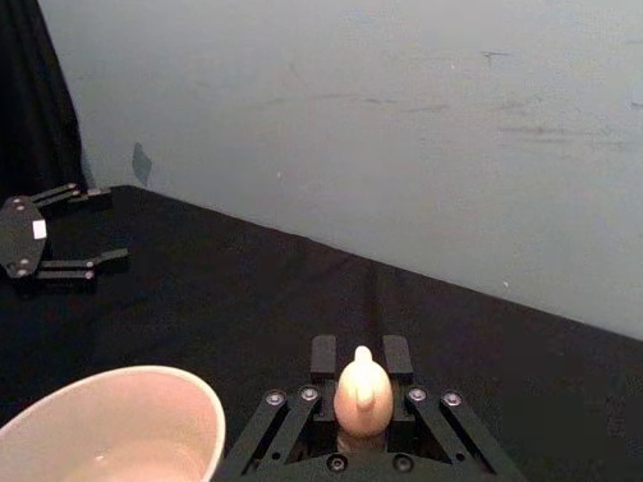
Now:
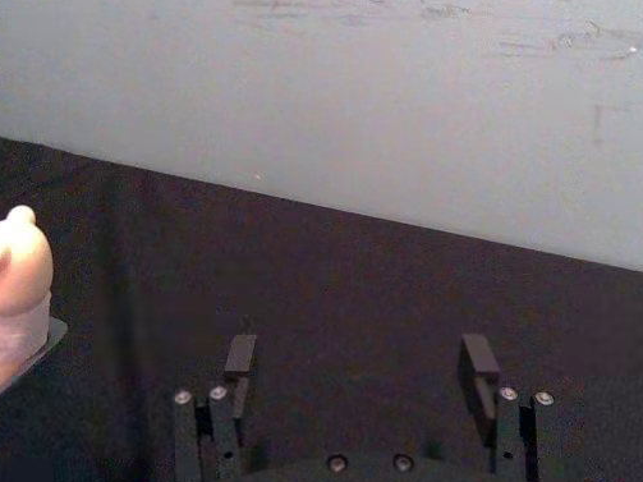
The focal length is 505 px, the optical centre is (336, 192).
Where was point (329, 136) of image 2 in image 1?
[588, 252]
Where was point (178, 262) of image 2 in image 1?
[442, 365]
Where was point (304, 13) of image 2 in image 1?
[570, 139]
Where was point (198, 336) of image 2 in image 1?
hidden
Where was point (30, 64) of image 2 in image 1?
[307, 173]
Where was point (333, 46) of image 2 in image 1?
[598, 169]
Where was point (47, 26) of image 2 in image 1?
[327, 144]
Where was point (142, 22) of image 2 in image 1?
[409, 143]
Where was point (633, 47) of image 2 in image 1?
out of view
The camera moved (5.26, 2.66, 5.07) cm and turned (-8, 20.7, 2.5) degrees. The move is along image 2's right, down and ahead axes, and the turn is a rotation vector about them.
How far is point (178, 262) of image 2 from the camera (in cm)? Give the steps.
In image 1: (442, 365)
Lens distortion: small
Corrected for the turn = (442, 365) rotated by (8, -20.7, -2.5) degrees = (262, 287)
Shift in x = 262 - 178 = 84 px
Pixels from centre = 262 - 336 = -74 px
Depth = (focal length * move right - pixels from centre * move ahead) / shift = (505 * 5.26 - (-74) * 5.07) / 84 = (2656.3 - (-375.18)) / 84 = 3031.48 / 84 = 36.1 cm
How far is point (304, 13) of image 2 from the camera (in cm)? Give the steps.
In image 1: (570, 139)
Lens distortion: small
Corrected for the turn = (570, 139) rotated by (8, -20.7, -2.5) degrees = (372, 68)
Shift in x = 372 - 304 = 68 px
Pixels from centre = 372 - 336 = 36 px
Depth = (focal length * move right - pixels from centre * move ahead) / shift = (505 * 5.26 - 36 * 5.07) / 68 = (2656.3 - 182.52) / 68 = 2473.78 / 68 = 36.4 cm
